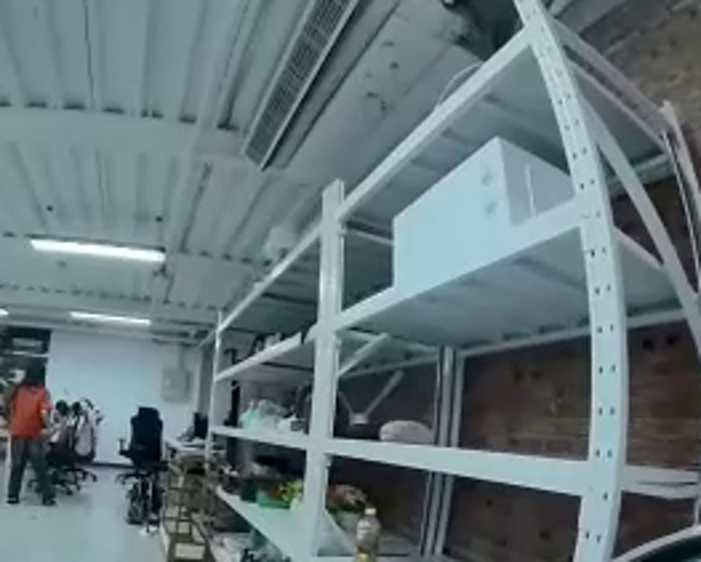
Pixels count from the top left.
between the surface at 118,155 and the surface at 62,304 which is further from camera The surface at 62,304.
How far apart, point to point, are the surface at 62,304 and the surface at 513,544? 5.35 m.
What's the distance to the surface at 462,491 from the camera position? 1.53 m.
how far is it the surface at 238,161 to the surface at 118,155 0.97 m.
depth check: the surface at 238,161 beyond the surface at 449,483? Yes.
